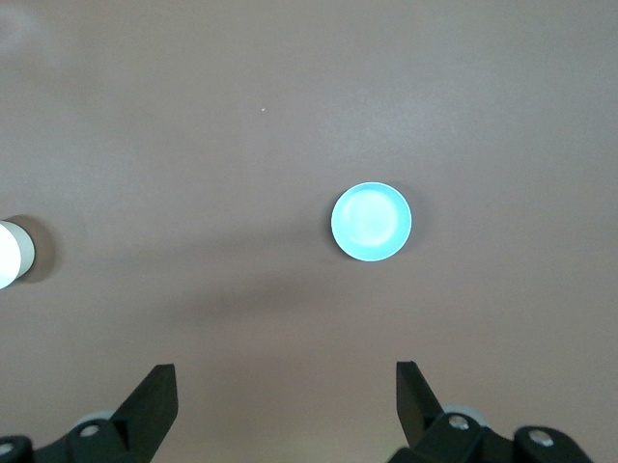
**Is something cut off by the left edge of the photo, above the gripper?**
Yes, a white object.

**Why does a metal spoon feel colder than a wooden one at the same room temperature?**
Metal conducts heat away from your hand faster than wood does.

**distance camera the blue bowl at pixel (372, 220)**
59.2 centimeters

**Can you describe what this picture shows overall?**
The camera looks down at a mostly empty, smooth greyish-brown surface. A round, light turquoise item sits right of centre, and part of a white object shows at the left edge. Two black gripper fingers with metal screws reach in from the bottom.

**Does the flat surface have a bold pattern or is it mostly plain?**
Mostly plain, with soft shadows

